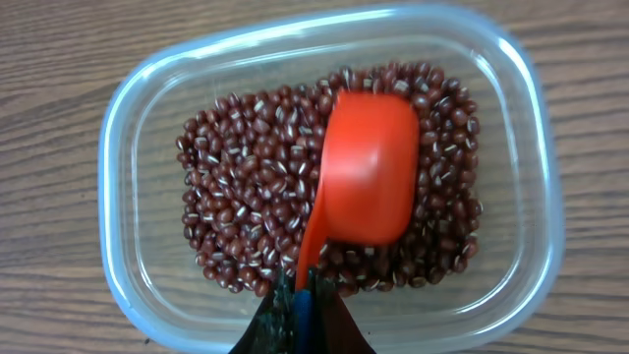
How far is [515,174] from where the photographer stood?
0.548 ft

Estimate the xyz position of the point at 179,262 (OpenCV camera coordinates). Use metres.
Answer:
(-0.081, 0.053, 0.193)

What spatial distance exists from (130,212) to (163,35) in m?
0.116

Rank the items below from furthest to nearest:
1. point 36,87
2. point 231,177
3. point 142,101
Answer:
1. point 36,87
2. point 231,177
3. point 142,101

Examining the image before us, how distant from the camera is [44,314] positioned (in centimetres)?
20.5

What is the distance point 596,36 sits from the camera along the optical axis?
166mm

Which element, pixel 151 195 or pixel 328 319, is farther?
pixel 151 195

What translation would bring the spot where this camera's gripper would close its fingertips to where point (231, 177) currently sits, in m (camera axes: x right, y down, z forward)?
(-0.037, -0.034, 0.051)

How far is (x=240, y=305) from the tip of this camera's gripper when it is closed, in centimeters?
10.7

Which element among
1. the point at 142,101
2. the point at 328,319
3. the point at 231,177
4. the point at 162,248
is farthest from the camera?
the point at 162,248

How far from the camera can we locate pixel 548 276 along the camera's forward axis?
9.5cm

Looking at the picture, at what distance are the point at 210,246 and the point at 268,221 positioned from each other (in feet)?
0.105

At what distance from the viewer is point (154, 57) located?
118 millimetres

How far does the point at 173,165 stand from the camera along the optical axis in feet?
0.651

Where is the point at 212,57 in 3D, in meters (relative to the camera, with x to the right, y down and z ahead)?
(-0.038, -0.045, 0.121)

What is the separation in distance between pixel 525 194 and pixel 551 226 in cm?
8.0

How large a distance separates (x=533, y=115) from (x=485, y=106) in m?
0.077

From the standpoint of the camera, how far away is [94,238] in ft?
0.668

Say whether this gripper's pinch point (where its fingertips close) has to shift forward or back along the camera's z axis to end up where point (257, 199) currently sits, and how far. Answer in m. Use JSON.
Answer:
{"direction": "forward", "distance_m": 0.046}

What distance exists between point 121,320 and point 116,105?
0.146 m

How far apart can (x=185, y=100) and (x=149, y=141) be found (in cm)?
3.5

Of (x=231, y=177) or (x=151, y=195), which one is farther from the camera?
(x=151, y=195)

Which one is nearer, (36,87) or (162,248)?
(162,248)

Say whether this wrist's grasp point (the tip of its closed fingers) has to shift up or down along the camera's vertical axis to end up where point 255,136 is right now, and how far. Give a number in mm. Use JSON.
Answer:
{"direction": "up", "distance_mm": 53}

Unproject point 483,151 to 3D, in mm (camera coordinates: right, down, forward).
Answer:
(91, -13, 169)

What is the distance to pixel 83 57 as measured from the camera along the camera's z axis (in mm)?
215

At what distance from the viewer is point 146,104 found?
126 millimetres
